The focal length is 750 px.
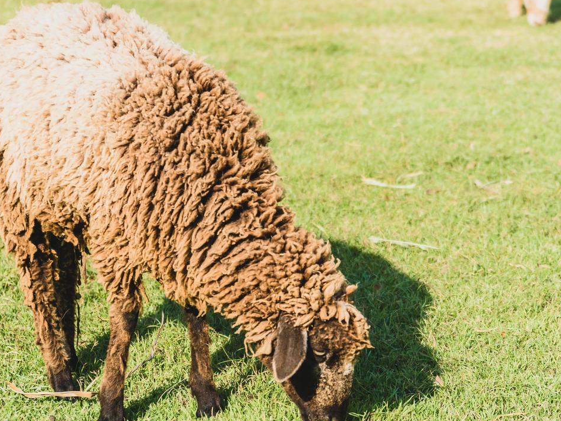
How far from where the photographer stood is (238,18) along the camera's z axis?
12766 millimetres

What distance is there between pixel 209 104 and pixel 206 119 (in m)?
0.10

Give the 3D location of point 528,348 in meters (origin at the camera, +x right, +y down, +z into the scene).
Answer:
(1.68, 0.94, 4.96)

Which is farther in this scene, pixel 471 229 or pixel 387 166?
pixel 387 166

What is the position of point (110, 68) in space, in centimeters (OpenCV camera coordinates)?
(-94, -78, 421)

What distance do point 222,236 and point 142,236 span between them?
1.39 feet

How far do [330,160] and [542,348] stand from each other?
3.38 meters

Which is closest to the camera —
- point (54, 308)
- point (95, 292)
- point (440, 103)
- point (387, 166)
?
point (54, 308)

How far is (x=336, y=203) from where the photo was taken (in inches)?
273

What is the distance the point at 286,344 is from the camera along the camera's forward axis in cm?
374

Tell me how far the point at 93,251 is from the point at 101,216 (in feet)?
0.81

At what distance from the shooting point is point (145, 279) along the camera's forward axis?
6295 millimetres

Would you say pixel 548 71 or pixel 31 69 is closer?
pixel 31 69

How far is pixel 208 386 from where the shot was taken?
15.1ft

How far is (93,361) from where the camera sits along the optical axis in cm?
514

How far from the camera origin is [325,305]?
385cm

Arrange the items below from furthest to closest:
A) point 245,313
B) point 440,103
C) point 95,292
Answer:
point 440,103 > point 95,292 > point 245,313

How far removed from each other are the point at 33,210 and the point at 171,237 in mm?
954

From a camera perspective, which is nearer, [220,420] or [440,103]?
[220,420]

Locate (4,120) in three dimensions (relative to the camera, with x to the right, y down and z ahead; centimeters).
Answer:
(-159, -52, 443)

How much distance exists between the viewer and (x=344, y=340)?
3.86 metres

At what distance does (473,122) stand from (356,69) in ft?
8.11

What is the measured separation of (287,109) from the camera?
910 cm
